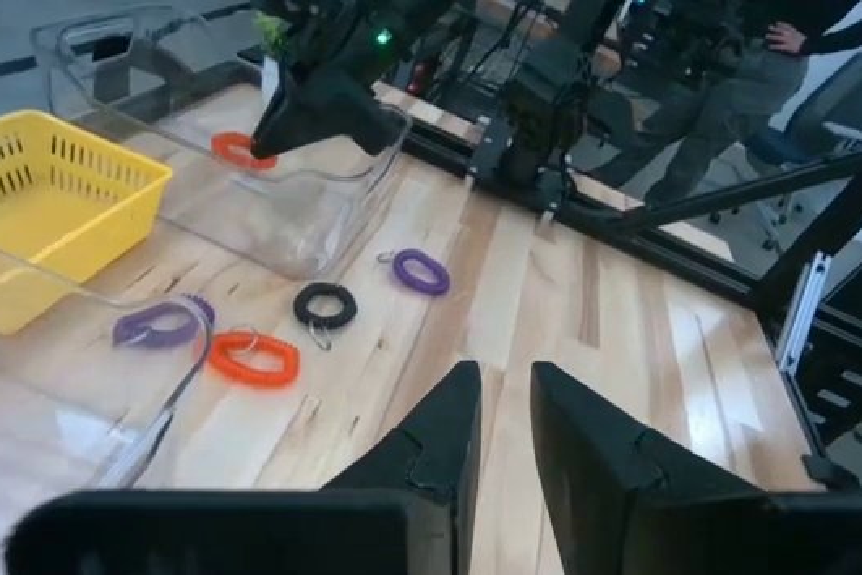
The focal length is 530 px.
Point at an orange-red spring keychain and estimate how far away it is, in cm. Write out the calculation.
Position in the image: (232, 342)
Endpoints: (211, 349), (298, 370)
Apparent size = sqrt((298 - 211)^2 + (370 - 349)^2) = 89 px
Physical size ≈ 6.0 cm
Distance from the camera = focal length * physical size / apparent size = 530 * 6.0 / 89 = 35.7 cm
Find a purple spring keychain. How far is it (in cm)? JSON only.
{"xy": [135, 332], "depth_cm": 34.7}
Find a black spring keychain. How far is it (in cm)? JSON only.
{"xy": [321, 324], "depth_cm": 40.6}
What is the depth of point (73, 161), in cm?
39.5
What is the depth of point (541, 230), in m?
0.66
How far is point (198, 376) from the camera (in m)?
0.34
